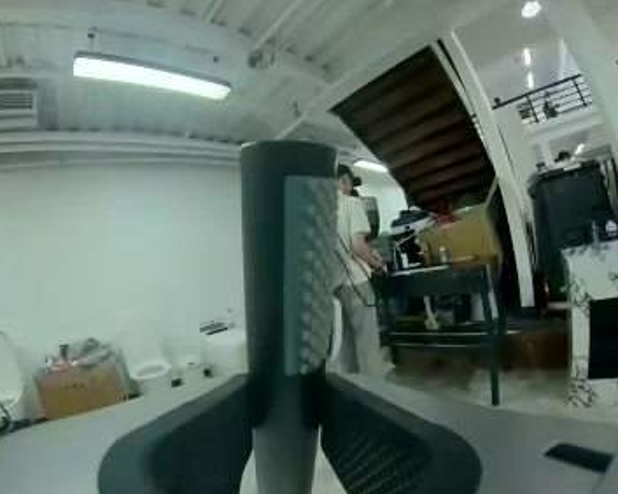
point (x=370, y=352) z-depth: 210 centimeters
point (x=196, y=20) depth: 205 centimeters
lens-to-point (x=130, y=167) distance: 338 centimeters
